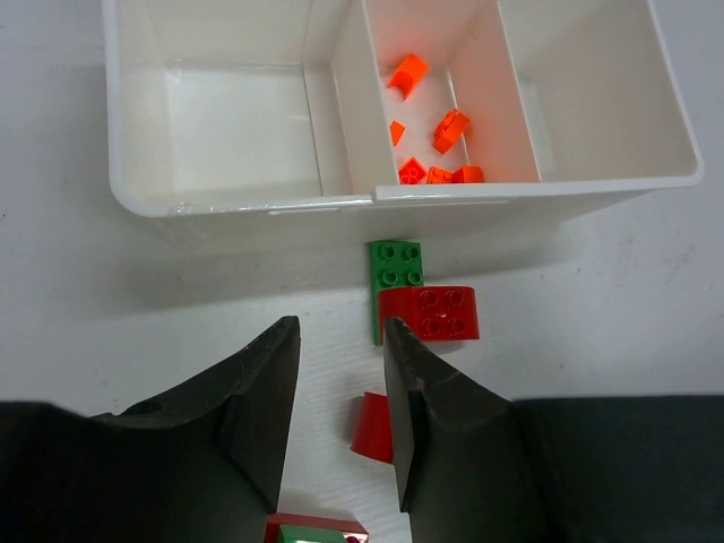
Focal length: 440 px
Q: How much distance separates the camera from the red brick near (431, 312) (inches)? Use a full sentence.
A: Seen from the camera, the red brick near (431, 312) lies at a depth of 9.9 inches.
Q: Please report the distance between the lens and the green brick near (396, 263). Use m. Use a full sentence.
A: From where the picture was taken, the green brick near (396, 263) is about 0.272 meters away.
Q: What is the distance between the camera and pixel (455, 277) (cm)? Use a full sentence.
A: From the viewpoint of this photo, pixel (455, 277) is 29.3 centimeters away.
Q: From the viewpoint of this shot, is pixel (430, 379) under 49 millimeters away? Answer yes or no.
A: No
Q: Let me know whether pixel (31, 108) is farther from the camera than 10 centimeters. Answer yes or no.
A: Yes
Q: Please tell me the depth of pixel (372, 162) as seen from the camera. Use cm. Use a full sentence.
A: Pixel (372, 162) lies at roughly 24.2 centimeters from the camera.
